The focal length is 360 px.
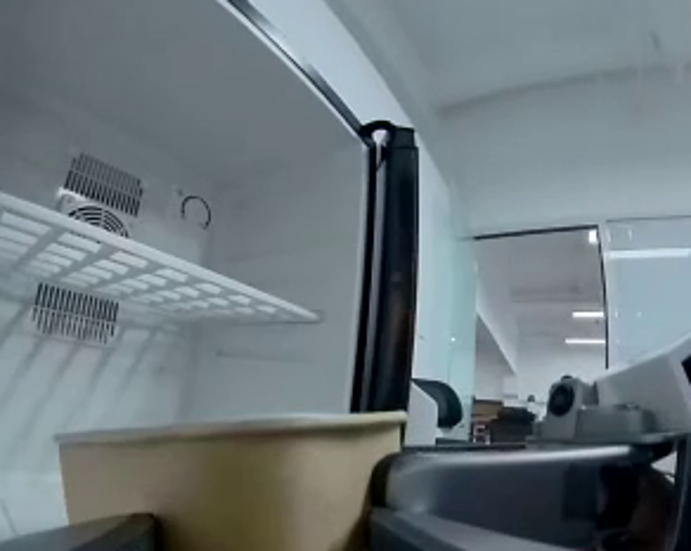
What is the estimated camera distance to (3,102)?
9.48 inches

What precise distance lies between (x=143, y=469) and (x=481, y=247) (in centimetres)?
314.0

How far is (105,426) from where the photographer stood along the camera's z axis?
0.294m

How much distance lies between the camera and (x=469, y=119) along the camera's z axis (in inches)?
115.98

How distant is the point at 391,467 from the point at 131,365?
0.352 metres

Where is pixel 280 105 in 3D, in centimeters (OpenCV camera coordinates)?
(-5.8, -17.2, 34.7)

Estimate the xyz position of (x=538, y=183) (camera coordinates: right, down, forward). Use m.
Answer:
(1.403, -0.689, 2.590)

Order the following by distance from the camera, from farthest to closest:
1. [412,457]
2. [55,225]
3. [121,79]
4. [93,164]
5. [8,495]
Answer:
[93,164]
[121,79]
[8,495]
[55,225]
[412,457]

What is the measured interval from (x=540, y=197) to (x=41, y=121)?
2874 millimetres

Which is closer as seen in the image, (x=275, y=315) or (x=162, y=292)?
(x=162, y=292)

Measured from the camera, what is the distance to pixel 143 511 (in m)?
0.073

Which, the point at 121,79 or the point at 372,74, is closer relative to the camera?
the point at 121,79

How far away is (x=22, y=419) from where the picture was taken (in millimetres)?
222

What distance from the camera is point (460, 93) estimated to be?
2.882 metres

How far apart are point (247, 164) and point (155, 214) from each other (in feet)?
0.427

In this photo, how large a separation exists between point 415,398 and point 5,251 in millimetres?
388

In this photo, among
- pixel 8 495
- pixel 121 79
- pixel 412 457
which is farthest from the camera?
pixel 121 79

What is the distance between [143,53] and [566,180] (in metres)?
2.884

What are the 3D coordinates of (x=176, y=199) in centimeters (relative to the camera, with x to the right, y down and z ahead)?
(-20.8, -10.3, 42.0)

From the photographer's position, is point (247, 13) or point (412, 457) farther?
point (247, 13)

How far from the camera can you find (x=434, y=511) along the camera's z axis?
93 millimetres

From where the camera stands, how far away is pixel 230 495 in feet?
0.226

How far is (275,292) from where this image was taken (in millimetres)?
400
